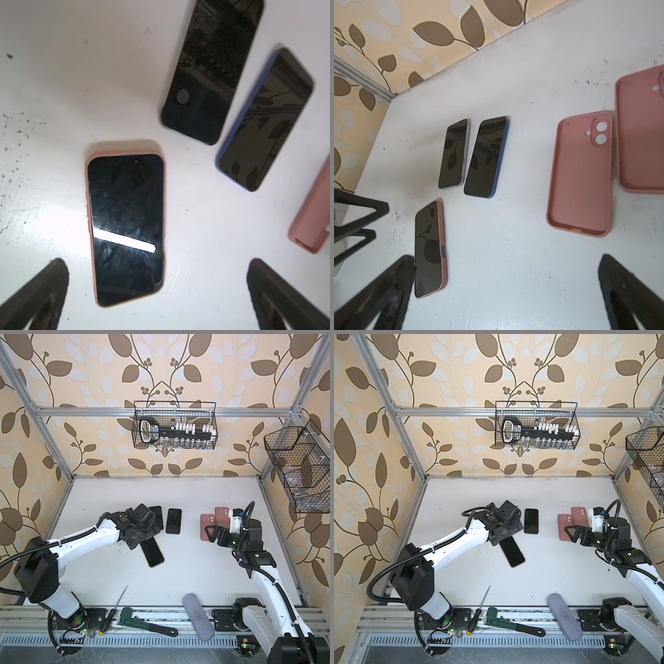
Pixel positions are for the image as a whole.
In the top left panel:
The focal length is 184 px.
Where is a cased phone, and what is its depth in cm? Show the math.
Location: (126, 225)
Edges: (124, 153), (129, 301)
Apparent size = √((129 - 124)² + (301 - 153)²) = 148 px
Actual size ≈ 14.8 cm
Distance from the camera = focal length · actual size / apparent size = 184 · 14.8 / 148 = 18.4 cm
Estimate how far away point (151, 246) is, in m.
0.193
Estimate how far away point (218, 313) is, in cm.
25.5
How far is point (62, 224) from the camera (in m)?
0.170
